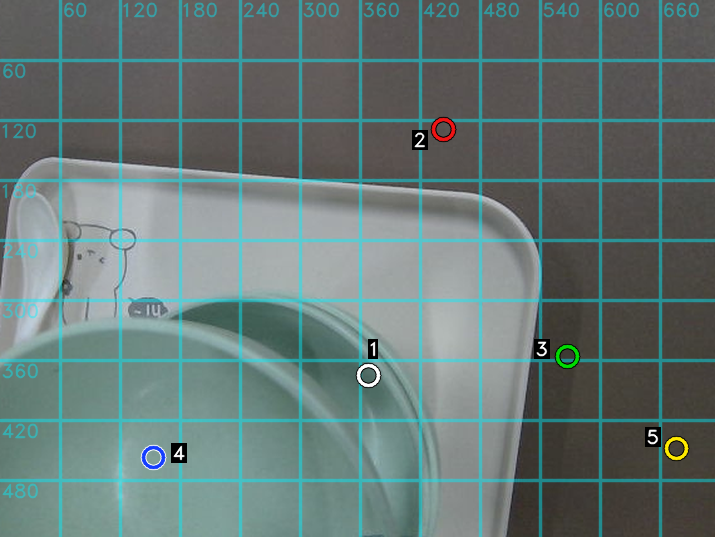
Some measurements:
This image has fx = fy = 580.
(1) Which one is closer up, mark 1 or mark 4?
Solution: Mark 4
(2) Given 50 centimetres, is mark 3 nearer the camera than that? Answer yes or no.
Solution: Yes
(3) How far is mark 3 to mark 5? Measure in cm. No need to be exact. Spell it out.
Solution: Five centimetres
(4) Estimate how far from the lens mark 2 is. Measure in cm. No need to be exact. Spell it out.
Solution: Twenty-six centimetres
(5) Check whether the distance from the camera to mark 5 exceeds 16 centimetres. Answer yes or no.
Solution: Yes
